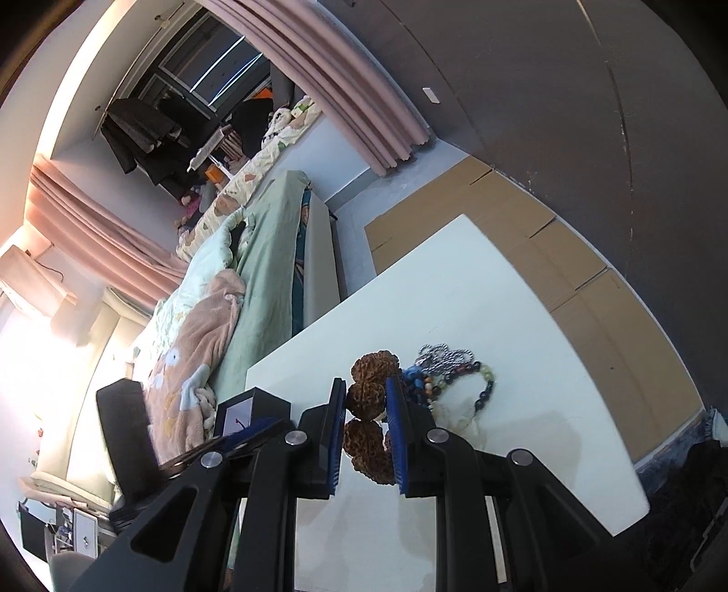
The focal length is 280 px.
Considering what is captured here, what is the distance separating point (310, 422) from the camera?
3.49 inches

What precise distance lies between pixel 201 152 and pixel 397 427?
2092 millimetres

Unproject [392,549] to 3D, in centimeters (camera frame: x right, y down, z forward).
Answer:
(2.4, 20.1, 17.3)

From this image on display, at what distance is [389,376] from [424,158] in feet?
5.541

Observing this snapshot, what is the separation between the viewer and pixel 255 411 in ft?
1.002

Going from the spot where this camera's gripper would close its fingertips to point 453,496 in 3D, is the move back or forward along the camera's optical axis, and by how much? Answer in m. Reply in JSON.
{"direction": "back", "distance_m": 0.076}

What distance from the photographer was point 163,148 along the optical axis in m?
1.591

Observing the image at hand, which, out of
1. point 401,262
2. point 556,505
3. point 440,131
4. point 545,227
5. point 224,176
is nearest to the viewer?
point 556,505

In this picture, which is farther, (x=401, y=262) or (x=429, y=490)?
(x=401, y=262)

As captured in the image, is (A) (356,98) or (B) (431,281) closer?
(B) (431,281)

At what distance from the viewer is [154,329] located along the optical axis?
1248 millimetres

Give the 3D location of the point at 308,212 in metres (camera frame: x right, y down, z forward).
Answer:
(-0.277, -0.497, 1.319)

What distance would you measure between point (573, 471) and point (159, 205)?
2986 millimetres

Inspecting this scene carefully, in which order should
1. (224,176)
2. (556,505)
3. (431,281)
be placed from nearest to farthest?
(556,505), (431,281), (224,176)

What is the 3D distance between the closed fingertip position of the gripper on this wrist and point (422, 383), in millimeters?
100

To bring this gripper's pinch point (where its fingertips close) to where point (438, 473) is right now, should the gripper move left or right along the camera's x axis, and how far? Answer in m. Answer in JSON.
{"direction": "right", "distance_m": 0.019}

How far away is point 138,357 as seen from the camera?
127.3 centimetres

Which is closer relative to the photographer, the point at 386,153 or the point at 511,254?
the point at 511,254

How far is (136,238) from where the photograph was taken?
159.4 cm

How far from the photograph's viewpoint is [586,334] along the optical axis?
1.677 feet

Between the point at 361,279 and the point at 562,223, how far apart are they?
83.9cm

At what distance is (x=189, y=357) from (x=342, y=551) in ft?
1.923

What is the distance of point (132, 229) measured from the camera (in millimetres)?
1553

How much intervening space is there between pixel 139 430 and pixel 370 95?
168.8 centimetres

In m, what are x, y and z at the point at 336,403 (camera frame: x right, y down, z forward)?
(-0.010, 0.034, 0.100)

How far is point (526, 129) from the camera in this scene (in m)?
0.547

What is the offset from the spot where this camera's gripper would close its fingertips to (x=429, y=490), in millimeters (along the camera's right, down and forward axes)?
(17, 12, -66)
